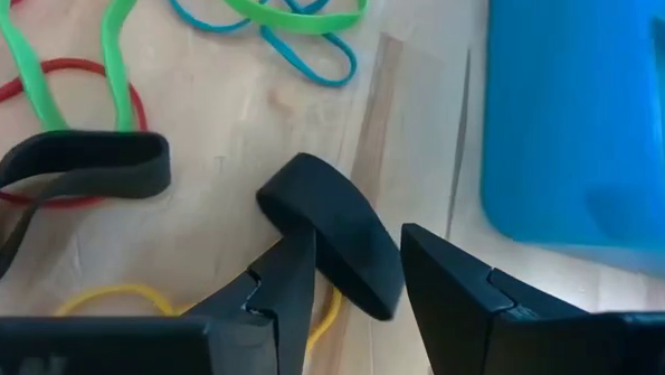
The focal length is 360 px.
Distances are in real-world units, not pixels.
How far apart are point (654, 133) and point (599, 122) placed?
1.5cm

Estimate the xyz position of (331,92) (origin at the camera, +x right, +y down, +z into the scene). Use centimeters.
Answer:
(0.0, -3.5, 13.5)

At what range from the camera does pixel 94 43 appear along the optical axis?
4.25 inches

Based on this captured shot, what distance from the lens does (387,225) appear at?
13.3cm

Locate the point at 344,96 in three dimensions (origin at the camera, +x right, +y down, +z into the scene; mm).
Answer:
(5, -34, 137)

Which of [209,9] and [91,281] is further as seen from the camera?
[209,9]

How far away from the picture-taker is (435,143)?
148 millimetres

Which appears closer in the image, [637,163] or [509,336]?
[509,336]

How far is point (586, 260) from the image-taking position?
0.547ft

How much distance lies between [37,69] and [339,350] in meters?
0.121

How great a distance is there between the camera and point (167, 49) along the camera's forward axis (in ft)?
0.379

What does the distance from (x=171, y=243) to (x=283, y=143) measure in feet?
0.154

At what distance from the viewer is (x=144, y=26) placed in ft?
0.375

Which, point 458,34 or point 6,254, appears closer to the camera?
point 6,254

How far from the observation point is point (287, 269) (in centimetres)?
7.5

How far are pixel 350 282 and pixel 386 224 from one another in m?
0.029

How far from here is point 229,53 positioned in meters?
0.123

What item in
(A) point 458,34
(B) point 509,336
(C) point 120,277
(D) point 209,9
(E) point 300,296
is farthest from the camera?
(A) point 458,34

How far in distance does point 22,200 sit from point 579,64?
0.167 meters

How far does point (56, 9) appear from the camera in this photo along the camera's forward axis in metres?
0.106

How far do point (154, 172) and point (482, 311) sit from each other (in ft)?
0.270

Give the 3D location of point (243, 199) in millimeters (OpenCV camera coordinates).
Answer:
(-28, 4, 116)

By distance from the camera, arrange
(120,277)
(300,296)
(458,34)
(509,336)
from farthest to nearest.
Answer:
1. (458,34)
2. (120,277)
3. (300,296)
4. (509,336)
